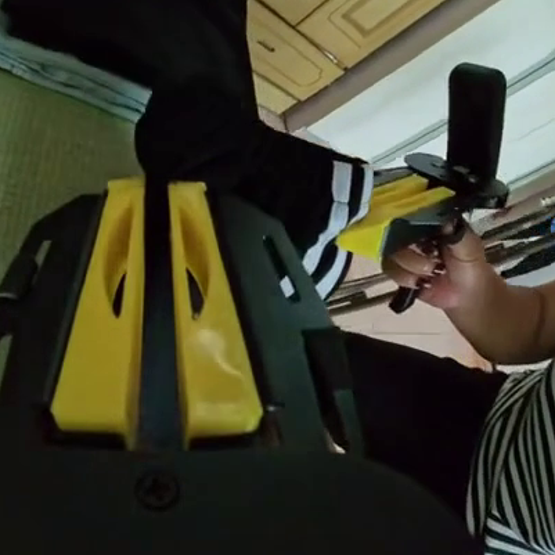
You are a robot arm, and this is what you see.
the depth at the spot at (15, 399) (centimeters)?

5.8cm.

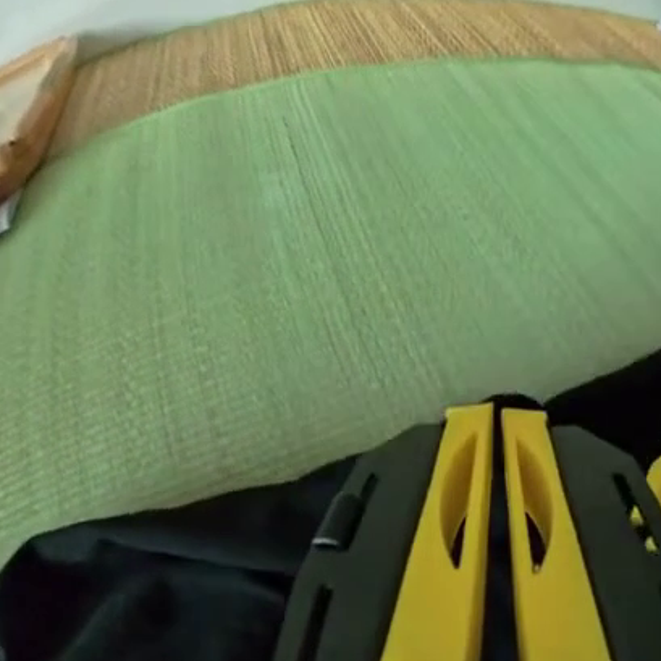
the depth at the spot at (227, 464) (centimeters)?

28.7cm.

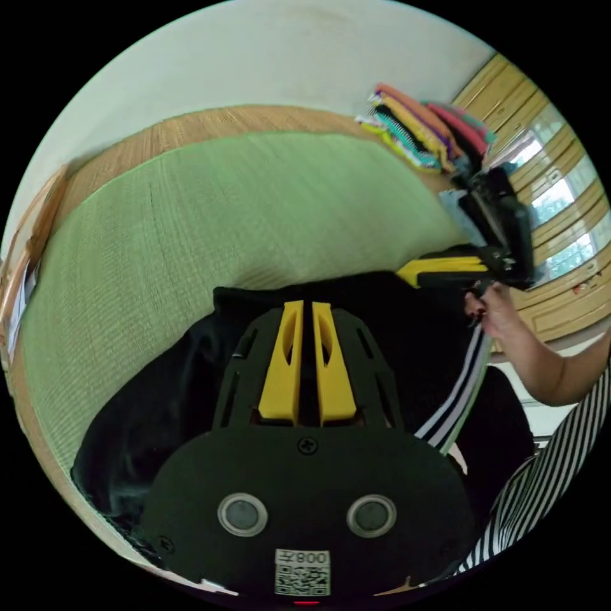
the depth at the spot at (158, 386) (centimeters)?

13.3cm.

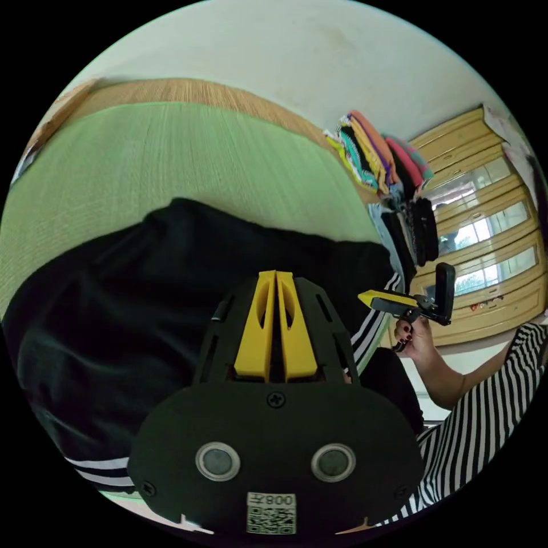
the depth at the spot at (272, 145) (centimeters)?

32.4cm.

